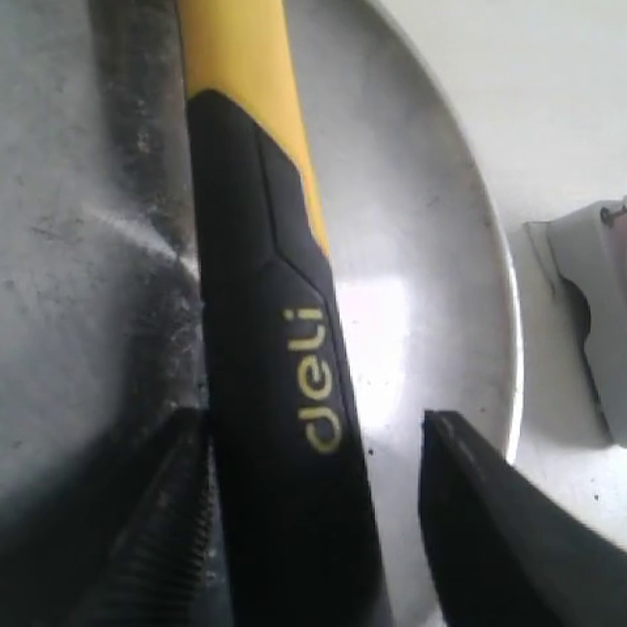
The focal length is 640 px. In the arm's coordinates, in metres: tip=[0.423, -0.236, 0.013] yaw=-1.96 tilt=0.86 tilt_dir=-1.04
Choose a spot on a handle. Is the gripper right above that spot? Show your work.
Handle: pixel (302, 545)
Where the gripper would land: (325, 456)
Error right in the picture ~ -0.009 m
Error up in the picture ~ -0.015 m
Picture right, in the arm's axes = (cos(yaw), sin(yaw)) = (cos(-1.96), sin(-1.96)) = (-0.379, -0.925)
Picture up, in the arm's axes = (-sin(yaw), cos(yaw)) = (0.925, -0.379)
Move = error right * picture right + error up * picture up = -0.009 * (-0.379, -0.925) + (-0.015) * (0.925, -0.379) = (-0.010, 0.014) m
New position = tip + move = (0.423, -0.236) + (-0.010, 0.014) = (0.413, -0.222) m
Length of the move = sqrt((-0.010)**2 + 0.014**2) = 0.017 m
Lined up (within 0.02 m)? 0.017 < 0.02, so yes
